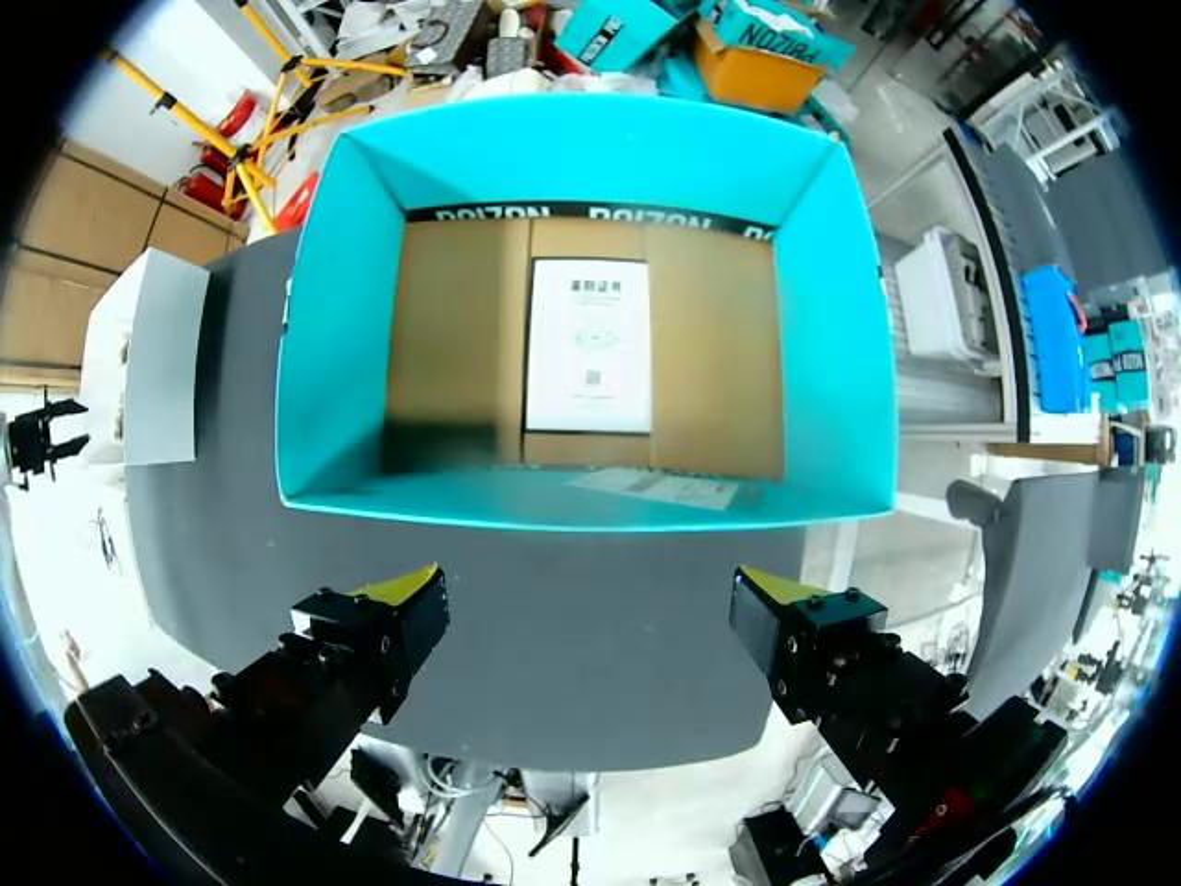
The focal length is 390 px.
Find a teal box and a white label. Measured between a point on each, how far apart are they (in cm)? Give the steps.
Teal box: pixel (556, 150), depth ~ 24.9 cm
White label: pixel (591, 340), depth ~ 34.6 cm
Offset across the image ~ 14.4 cm
Depth offset = 34.6 - 24.9 = 9.7 cm
Distance = sqrt(offset across the image**2 + depth offset**2) = sqrt(14.4**2 + 9.7**2) = 17.4 cm
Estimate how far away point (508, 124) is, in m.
0.22
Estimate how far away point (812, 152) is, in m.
0.21
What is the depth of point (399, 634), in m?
0.07
